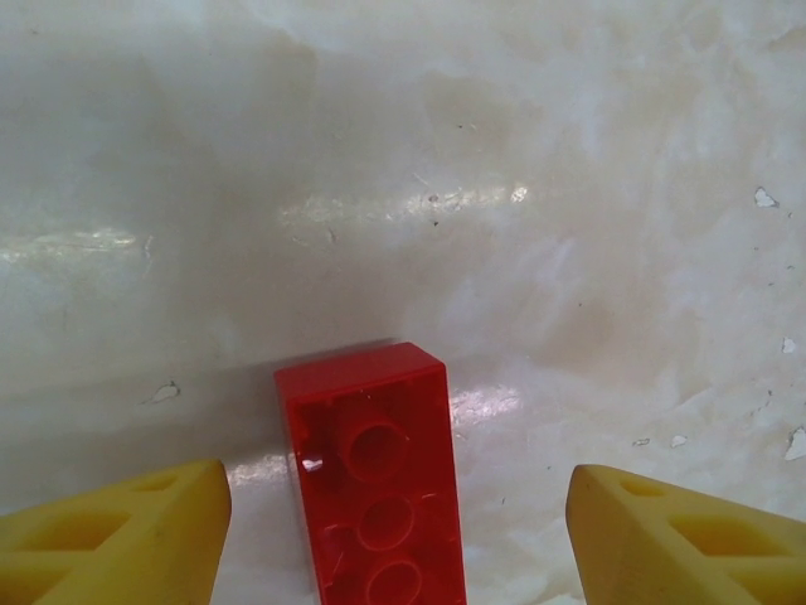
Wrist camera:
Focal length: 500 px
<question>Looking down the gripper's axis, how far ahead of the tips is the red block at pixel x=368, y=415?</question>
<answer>0.8 cm</answer>
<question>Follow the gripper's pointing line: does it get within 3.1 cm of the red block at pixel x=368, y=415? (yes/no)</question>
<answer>Yes</answer>
